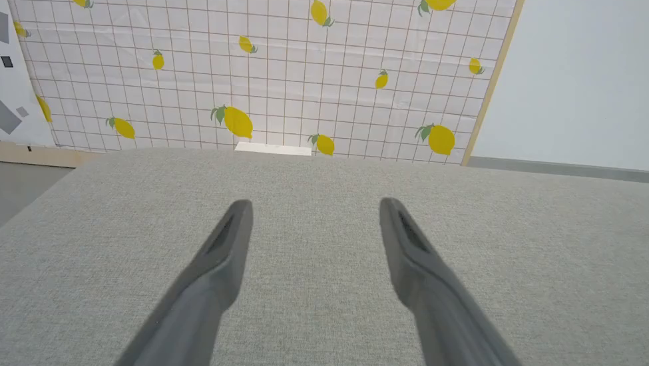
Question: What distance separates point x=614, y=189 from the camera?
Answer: 45.3 centimetres.

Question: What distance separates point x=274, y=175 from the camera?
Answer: 37.8 centimetres.

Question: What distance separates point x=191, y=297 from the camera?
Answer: 7.0 centimetres.

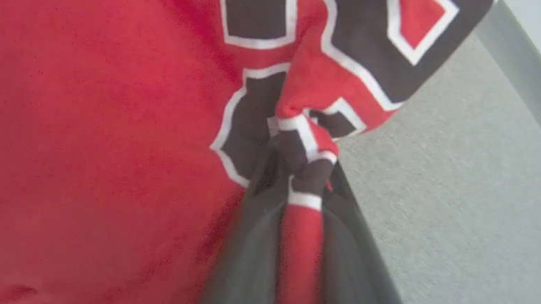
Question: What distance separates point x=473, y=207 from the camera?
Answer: 28.5 centimetres.

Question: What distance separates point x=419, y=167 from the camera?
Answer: 25.6 centimetres.

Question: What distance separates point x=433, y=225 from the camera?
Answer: 25.8 centimetres.

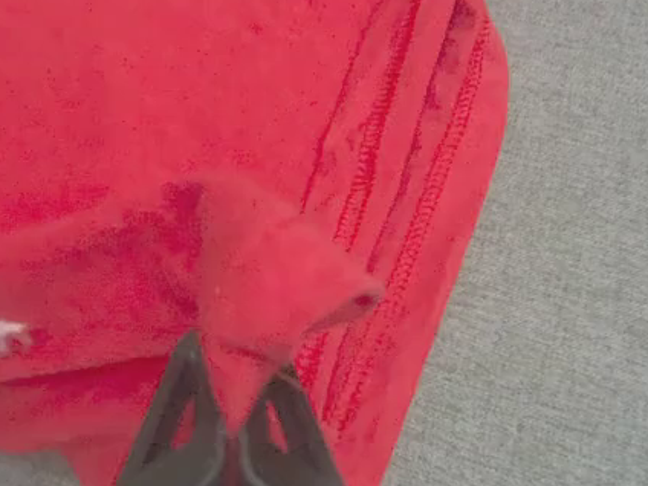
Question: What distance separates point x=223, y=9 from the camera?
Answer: 25.3 centimetres.

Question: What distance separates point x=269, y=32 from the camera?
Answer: 24.8 centimetres.

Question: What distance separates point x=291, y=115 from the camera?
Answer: 22.9 centimetres.

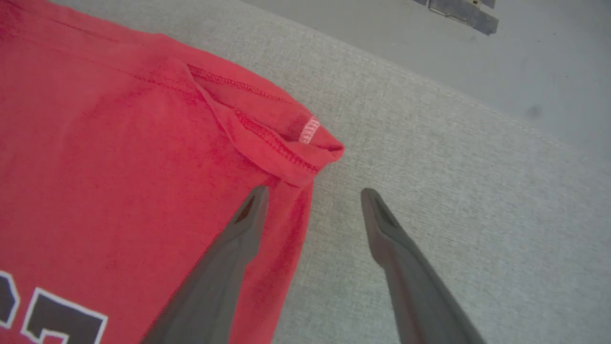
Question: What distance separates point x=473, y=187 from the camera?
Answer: 16.1 centimetres.

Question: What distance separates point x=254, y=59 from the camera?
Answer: 16.0 centimetres.

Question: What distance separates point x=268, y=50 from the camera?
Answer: 16.2 centimetres.

